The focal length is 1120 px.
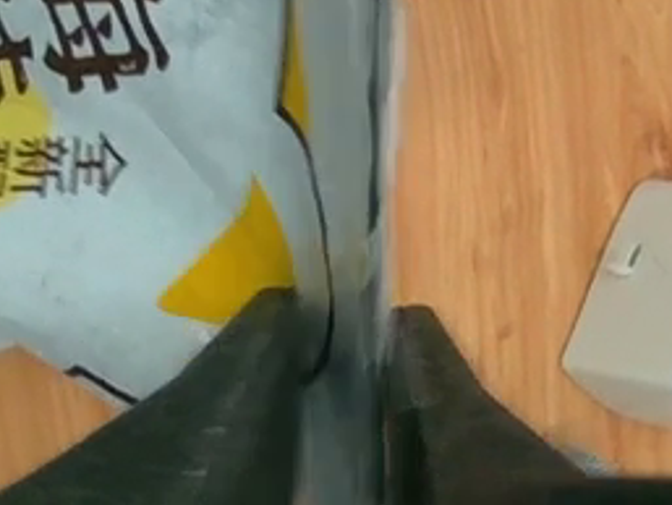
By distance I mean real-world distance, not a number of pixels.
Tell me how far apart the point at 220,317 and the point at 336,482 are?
3.1 cm

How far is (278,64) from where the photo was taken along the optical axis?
0.14 metres

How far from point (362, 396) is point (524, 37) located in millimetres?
394

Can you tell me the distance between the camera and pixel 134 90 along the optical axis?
15.5 centimetres

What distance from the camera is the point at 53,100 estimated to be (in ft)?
0.53

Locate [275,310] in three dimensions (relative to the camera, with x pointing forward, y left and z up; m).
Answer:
(0.139, 0.007, -0.007)

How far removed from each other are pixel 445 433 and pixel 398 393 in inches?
0.53

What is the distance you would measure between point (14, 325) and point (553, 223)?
1.252 feet

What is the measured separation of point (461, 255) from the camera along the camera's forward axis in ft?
1.63

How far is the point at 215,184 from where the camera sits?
0.15m

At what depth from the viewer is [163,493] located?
0.09 metres

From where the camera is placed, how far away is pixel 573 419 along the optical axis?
1.778 ft

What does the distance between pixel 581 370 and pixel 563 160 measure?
98 millimetres

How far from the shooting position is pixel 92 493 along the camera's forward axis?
0.09 m

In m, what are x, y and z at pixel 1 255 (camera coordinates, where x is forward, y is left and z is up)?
(0.170, 0.050, 0.000)

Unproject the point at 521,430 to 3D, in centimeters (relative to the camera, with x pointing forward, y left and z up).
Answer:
(10.0, -1.7, -1.6)

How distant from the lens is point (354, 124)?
0.13 meters
